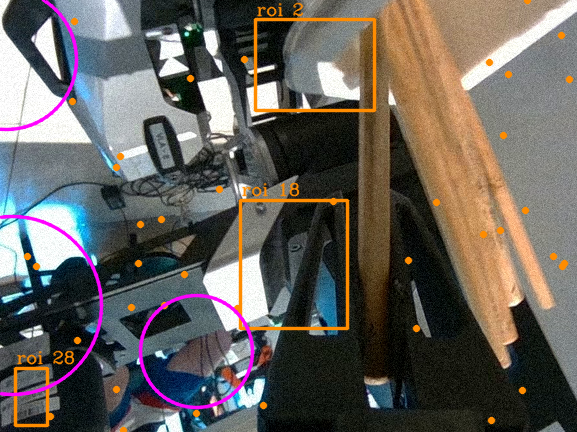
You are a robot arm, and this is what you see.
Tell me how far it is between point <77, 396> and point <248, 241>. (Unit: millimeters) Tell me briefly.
Roughly 185 mm in a straight line.
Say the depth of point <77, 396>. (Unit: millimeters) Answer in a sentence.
Its depth is about 347 mm.
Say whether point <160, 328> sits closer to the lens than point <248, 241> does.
no
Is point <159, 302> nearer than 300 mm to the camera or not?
no
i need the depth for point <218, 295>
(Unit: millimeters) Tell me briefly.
Somewhere near 380 mm.
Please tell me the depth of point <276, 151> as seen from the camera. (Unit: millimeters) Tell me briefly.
394 mm, roughly.
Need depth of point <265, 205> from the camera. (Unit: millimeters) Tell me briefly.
Roughly 370 mm.
